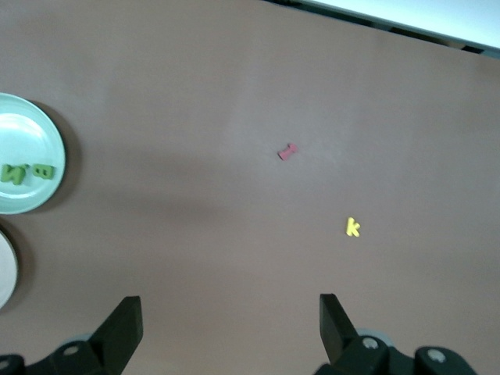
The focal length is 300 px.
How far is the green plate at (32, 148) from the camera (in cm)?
50.4
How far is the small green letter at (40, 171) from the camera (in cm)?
51.4
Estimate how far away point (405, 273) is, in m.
0.579
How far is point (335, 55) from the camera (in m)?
0.526
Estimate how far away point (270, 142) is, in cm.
53.9
